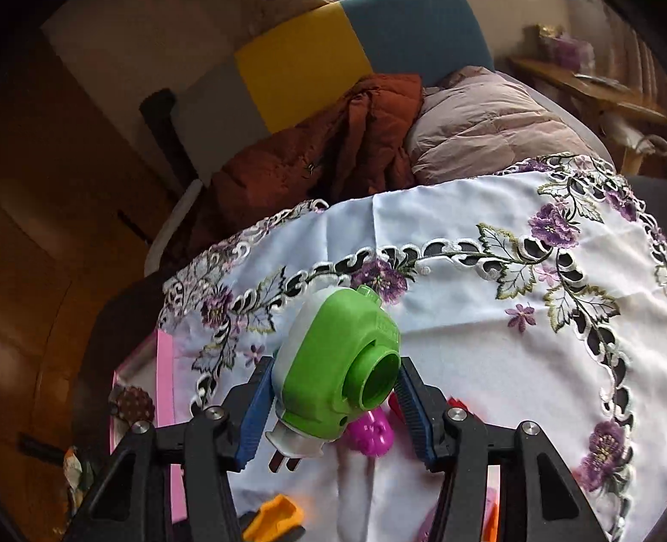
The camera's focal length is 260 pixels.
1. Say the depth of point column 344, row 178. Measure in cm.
53.4 cm.
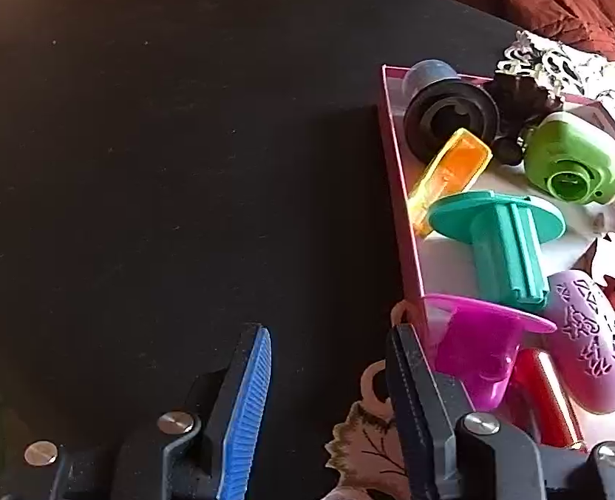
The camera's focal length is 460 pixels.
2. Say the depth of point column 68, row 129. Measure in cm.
27.6 cm.
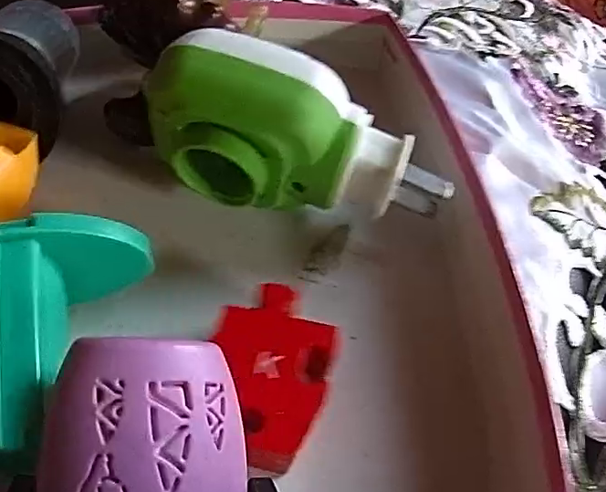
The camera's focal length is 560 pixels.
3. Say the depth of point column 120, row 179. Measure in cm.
18.4 cm.
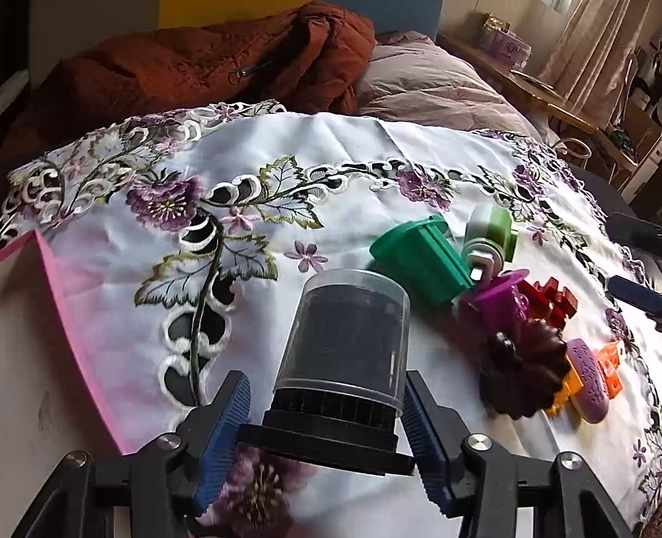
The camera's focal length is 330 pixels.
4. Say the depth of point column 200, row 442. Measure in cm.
7.0 cm.
